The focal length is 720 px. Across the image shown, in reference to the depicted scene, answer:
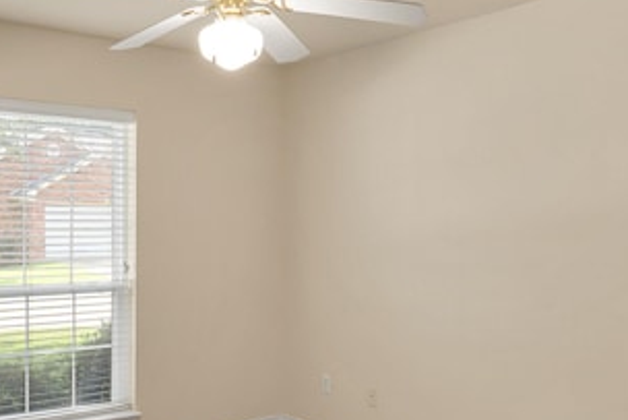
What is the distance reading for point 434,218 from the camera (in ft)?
13.5

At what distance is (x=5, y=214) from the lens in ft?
12.8

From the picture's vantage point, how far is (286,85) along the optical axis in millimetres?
5050

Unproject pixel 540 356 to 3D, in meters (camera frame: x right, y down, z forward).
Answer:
(1.10, 0.72, 3.59)

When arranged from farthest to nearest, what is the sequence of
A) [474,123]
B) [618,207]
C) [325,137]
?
[325,137] → [474,123] → [618,207]

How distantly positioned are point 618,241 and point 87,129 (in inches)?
115

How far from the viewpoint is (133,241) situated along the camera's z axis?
14.3 feet

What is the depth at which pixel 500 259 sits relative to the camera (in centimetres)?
378

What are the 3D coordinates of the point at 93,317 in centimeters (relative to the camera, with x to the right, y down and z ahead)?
(-133, 65, 428)

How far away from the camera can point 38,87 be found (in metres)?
3.96

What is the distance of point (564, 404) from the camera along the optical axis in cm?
349

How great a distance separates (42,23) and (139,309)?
1735mm

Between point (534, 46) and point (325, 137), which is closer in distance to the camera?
point (534, 46)

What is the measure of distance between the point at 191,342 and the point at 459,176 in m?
1.97

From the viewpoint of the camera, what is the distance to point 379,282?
174 inches

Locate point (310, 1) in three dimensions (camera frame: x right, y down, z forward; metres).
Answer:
(-0.01, -0.69, 2.41)

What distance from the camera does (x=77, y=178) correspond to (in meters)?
4.18

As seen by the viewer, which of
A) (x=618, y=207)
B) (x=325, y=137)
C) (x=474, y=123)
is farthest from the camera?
(x=325, y=137)

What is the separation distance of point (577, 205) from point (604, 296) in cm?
44

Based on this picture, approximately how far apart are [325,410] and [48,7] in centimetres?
296

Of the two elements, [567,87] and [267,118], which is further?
[267,118]

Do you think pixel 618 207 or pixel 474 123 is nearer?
pixel 618 207

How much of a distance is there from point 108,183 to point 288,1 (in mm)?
2290
